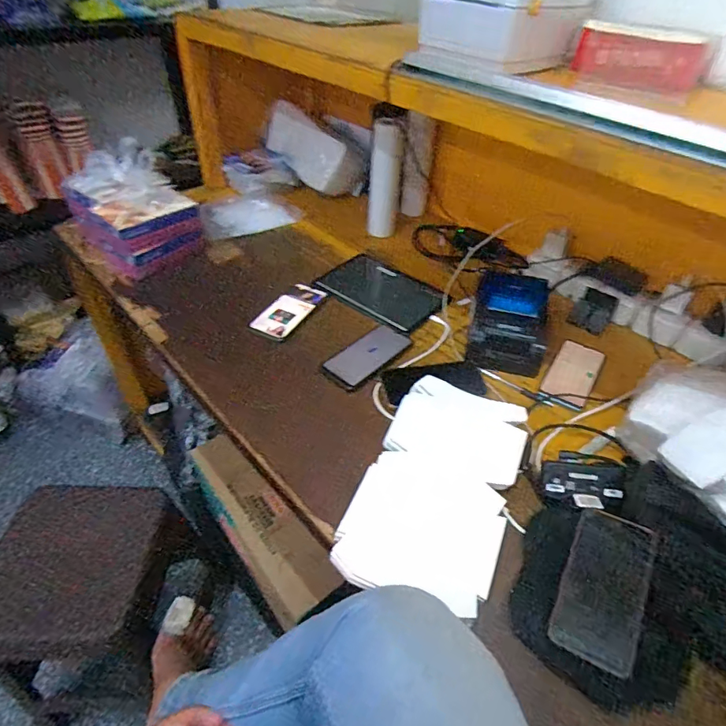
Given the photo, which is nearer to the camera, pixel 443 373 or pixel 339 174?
pixel 443 373

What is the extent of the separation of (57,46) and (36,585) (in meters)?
1.457

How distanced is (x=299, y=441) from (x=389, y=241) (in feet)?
1.921

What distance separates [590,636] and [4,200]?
6.011ft

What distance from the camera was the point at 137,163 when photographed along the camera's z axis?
90.3cm

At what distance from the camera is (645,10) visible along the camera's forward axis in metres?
0.700

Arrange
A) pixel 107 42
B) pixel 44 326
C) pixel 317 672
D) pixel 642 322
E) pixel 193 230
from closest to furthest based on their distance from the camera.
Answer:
pixel 317 672 → pixel 642 322 → pixel 193 230 → pixel 107 42 → pixel 44 326

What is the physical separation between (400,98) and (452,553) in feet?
2.032

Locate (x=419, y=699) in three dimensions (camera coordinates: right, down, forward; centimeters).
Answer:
(4.7, 27.5, 37.9)

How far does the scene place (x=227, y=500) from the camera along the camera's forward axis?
1045 millimetres

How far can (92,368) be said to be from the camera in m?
1.471

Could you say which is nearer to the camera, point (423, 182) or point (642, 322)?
point (642, 322)

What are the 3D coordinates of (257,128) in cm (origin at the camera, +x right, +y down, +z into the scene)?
(-28.3, -63.0, 123.1)

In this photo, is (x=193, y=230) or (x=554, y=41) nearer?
(x=554, y=41)

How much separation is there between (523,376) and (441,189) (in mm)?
579

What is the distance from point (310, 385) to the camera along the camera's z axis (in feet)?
2.467

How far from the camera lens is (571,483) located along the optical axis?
0.590 metres

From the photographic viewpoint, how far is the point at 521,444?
650 mm

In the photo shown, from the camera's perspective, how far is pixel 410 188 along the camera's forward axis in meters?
1.158

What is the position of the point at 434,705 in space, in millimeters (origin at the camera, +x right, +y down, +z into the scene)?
(58, 278, 376)

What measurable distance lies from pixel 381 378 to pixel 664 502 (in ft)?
1.358

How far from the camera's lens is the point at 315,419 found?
718 millimetres

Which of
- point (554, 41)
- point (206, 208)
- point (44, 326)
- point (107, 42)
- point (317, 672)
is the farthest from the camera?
point (44, 326)
